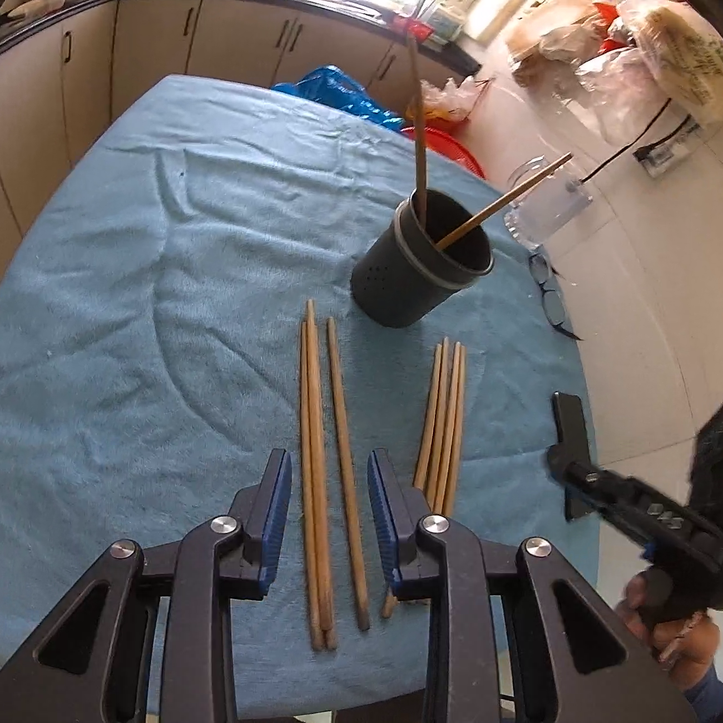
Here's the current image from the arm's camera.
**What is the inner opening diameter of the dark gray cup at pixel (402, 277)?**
Roughly 7.2 centimetres

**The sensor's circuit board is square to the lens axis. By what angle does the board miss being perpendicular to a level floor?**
Roughly 55 degrees

